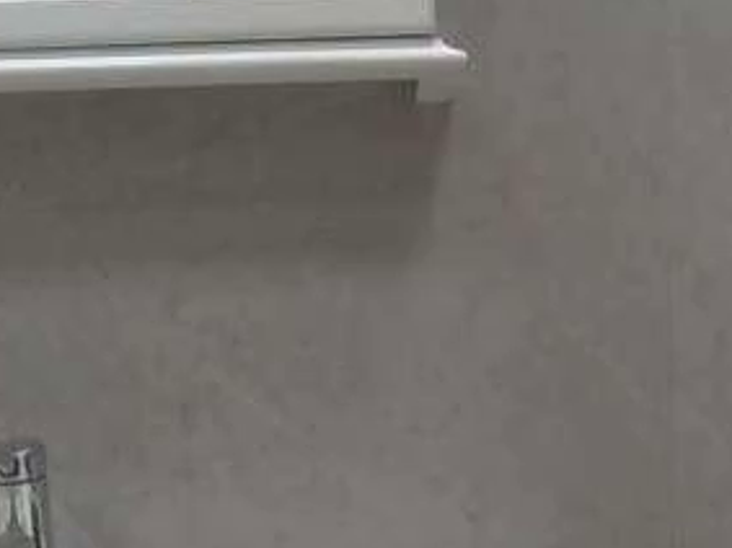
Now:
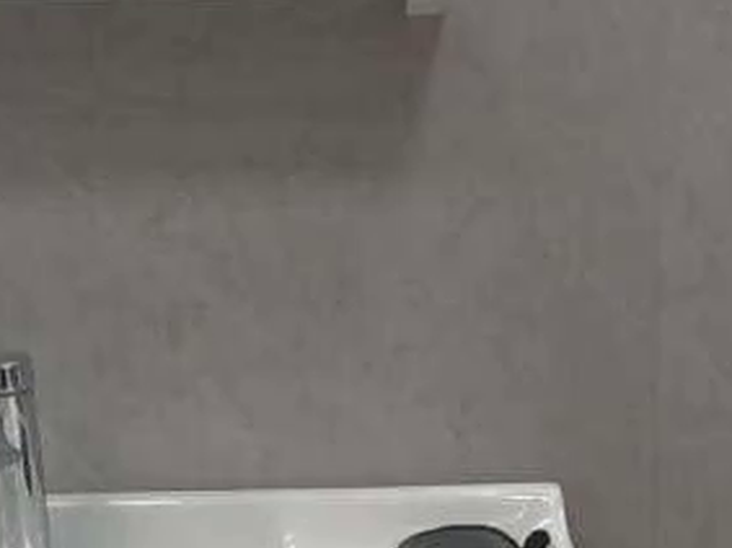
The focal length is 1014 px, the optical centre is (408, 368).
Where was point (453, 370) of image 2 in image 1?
[466, 452]
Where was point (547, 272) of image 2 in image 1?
[559, 353]
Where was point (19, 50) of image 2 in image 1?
[35, 140]
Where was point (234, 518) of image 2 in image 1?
out of view
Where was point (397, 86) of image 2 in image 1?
[407, 171]
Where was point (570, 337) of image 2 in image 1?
[583, 417]
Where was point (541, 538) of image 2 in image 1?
out of view
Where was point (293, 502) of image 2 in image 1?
out of view
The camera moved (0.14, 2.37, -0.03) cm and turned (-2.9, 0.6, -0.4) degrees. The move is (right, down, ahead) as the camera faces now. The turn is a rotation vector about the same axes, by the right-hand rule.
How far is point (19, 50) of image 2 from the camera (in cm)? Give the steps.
Same point in image 1: (35, 140)
Lens distortion: small
With the camera's turn undone = (35, 140) rotated by (2.9, -0.6, 0.4) degrees = (20, 82)
Shift in y = 82 - 50 = 32 px
Pixels from centre = 82 - 368 = -286 px
Depth = (focal length * move down - pixels from centre * move ahead) / shift = (1014 * 2.37 - (-286) * (-0.03)) / 32 = (2403.18 - 8.58) / 32 = 2394.6 / 32 = 74.8 cm
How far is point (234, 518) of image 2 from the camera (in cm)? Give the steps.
Same point in image 1: out of view, so can't triangulate
Depth ~ 78.3 cm
